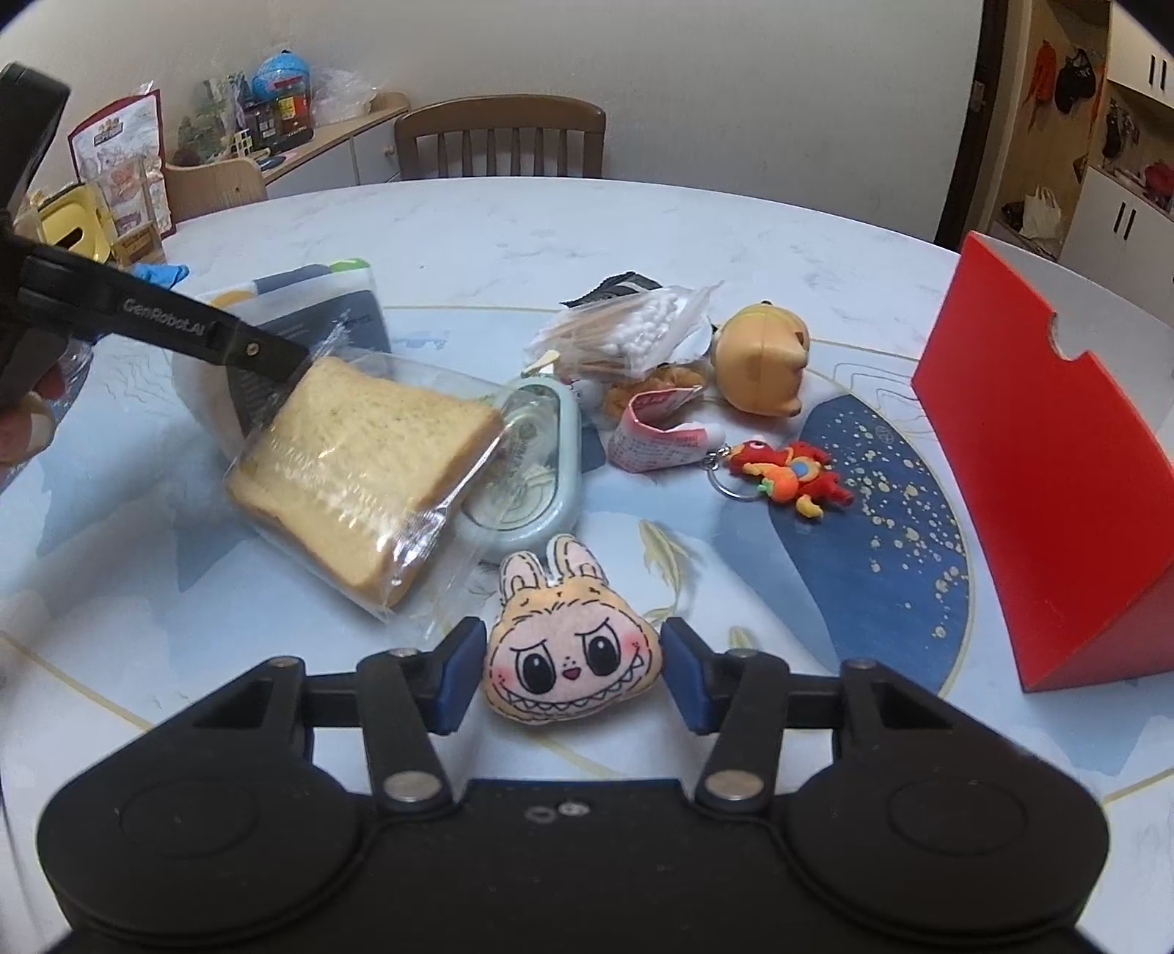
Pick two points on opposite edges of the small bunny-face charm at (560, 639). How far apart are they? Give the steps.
Physical size ≈ 4.9 cm
Opposite edges: (523, 552), (591, 713)
Apparent size = √((591 - 523)² + (713 - 552)²) = 175 px
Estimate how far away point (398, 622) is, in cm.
17.7
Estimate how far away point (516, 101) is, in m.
0.907
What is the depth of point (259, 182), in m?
0.565
